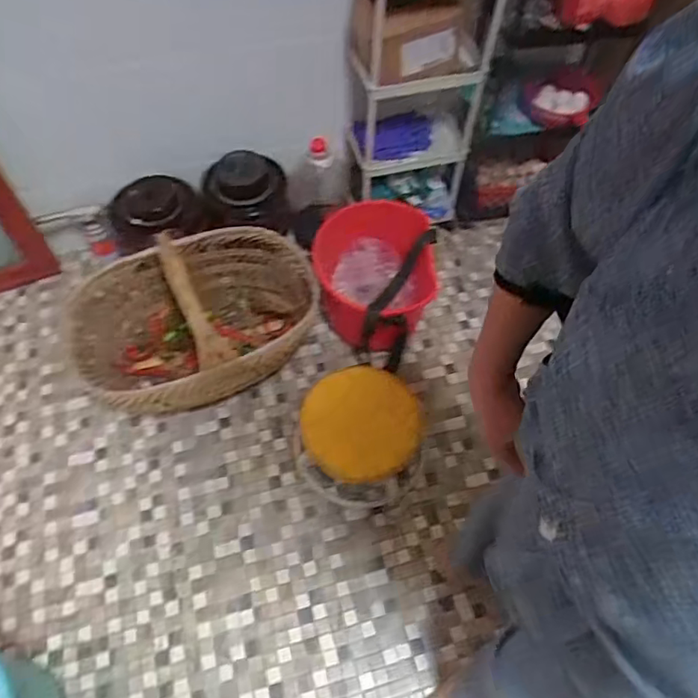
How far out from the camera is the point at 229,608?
1210 millimetres

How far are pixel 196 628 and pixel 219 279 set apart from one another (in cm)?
78.9

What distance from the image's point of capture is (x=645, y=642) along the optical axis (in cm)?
31.7

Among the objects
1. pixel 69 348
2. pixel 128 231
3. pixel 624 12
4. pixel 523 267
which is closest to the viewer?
pixel 523 267

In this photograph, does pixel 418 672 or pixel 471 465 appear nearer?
pixel 418 672

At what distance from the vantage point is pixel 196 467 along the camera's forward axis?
1347mm

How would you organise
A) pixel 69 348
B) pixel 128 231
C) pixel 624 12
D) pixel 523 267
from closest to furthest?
1. pixel 523 267
2. pixel 624 12
3. pixel 128 231
4. pixel 69 348

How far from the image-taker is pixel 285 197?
1491 mm

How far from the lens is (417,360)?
1.47 meters

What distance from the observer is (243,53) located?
127.7 cm

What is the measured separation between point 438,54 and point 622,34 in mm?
356

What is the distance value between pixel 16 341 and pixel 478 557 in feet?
3.92

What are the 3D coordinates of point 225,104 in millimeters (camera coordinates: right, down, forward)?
(-311, -614, 1481)

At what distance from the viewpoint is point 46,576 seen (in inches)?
48.42

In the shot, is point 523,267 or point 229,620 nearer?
point 523,267

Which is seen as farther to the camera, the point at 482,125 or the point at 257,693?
the point at 482,125

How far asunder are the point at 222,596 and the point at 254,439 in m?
0.34

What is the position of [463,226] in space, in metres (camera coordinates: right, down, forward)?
(0.303, -0.322, 1.552)

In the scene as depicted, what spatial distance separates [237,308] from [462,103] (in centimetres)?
71.1

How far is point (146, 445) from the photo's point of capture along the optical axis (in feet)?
4.46

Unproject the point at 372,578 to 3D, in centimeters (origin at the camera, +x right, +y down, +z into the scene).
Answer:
(4.9, 48.1, 123.6)

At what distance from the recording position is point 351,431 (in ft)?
3.97

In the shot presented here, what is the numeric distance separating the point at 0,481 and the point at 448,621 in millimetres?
1029
